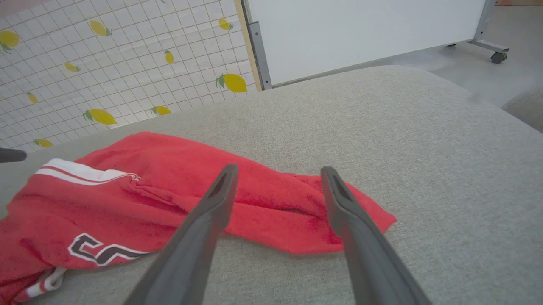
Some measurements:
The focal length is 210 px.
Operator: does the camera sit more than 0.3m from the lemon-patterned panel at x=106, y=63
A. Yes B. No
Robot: A
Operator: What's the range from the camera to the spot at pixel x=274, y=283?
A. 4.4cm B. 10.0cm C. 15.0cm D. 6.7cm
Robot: C
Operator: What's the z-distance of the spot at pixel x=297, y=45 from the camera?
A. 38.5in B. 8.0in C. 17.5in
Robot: A
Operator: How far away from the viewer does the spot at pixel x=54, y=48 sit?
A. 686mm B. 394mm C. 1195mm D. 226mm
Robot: A
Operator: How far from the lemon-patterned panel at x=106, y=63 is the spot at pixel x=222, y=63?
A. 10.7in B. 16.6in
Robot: B
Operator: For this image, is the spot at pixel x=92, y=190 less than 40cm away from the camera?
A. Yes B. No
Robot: A
